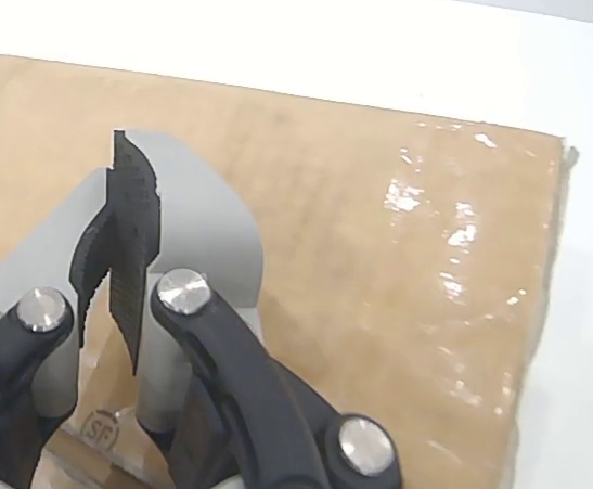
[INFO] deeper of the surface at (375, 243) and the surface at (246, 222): the surface at (375, 243)
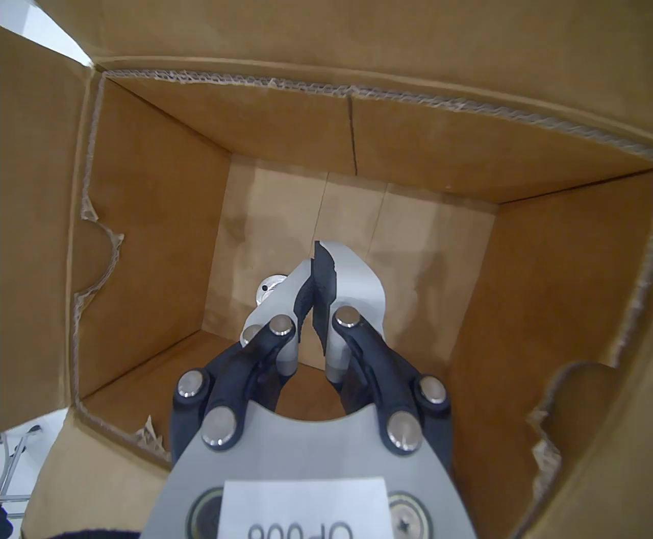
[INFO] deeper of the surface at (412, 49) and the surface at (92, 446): the surface at (92, 446)
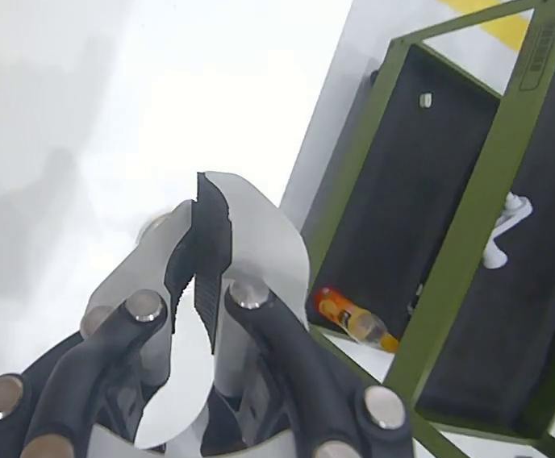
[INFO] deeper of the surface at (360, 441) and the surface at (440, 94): the surface at (440, 94)
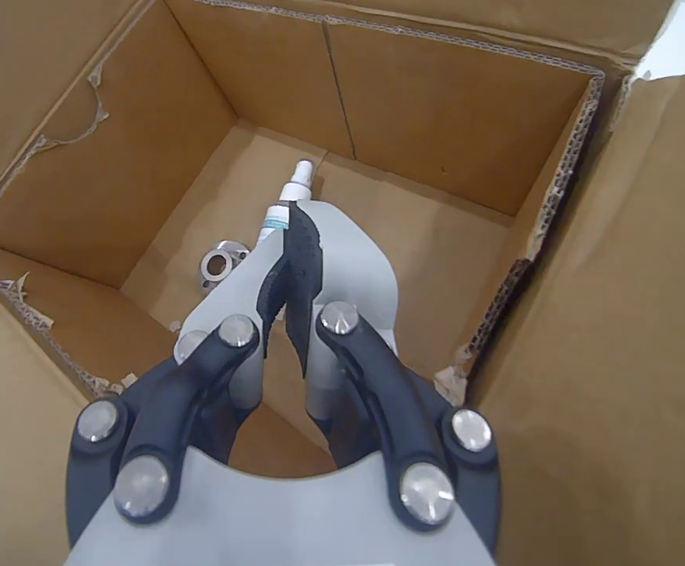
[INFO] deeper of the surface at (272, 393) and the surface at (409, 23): the surface at (272, 393)
